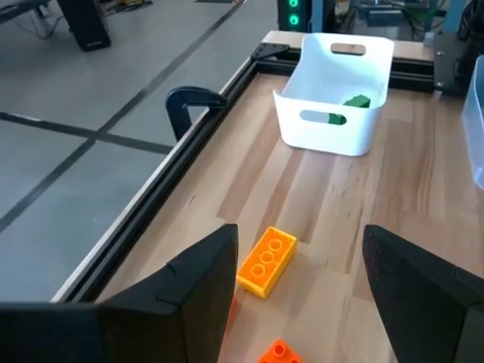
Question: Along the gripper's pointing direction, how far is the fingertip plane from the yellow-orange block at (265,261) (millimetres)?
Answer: 175 millimetres.

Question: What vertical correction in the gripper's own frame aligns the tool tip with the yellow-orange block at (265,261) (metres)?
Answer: Down 0.122 metres.

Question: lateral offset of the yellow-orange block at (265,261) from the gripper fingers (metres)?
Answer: Left 0.021 metres.

